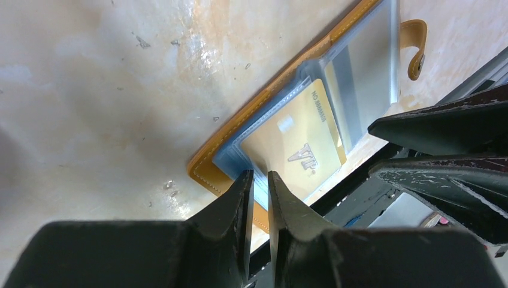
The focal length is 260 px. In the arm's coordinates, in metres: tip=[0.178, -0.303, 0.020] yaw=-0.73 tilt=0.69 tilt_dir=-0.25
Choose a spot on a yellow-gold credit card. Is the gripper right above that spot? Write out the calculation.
Yellow-gold credit card: pixel (293, 147)
Spot straight below the gripper: (258, 177)
Error right in the picture ≈ 0.023 m
Error up in the picture ≈ 0.014 m
Picture right, in the arm's axes = (cos(yaw), sin(yaw)) = (cos(-0.73), sin(-0.73)) = (0.745, -0.667)
Picture up, in the arm's axes = (-sin(yaw), cos(yaw)) = (0.667, 0.745)
Move = error right × picture right + error up × picture up = 0.023 × (0.745, -0.667) + 0.014 × (0.667, 0.745) = (0.026, -0.005) m
Goal = tip + move = (0.178, -0.303) + (0.026, -0.005) = (0.204, -0.308) m
Distance to move = √(0.026² + (-0.005)²) = 0.026 m
Lined up (within 0.02 m)? 0.026 ≥ 0.02, so no
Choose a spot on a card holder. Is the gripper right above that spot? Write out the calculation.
Card holder: pixel (311, 71)
Spot straight below the gripper: (258, 177)
Error right in the picture ≈ 0.032 m
Error up in the picture ≈ 0.056 m
Picture right, in the arm's axes = (cos(yaw), sin(yaw)) = (cos(-0.73), sin(-0.73)) = (0.745, -0.667)
Picture up, in the arm's axes = (-sin(yaw), cos(yaw)) = (0.667, 0.745)
Move = error right × picture right + error up × picture up = 0.032 × (0.745, -0.667) + 0.056 × (0.667, 0.745) = (0.061, 0.020) m
Goal = tip + move = (0.178, -0.303) + (0.061, 0.020) = (0.239, -0.283) m
Distance to move = √(0.061² + 0.020²) = 0.064 m
Lined up (within 0.02 m)? 0.064 ≥ 0.02, so no
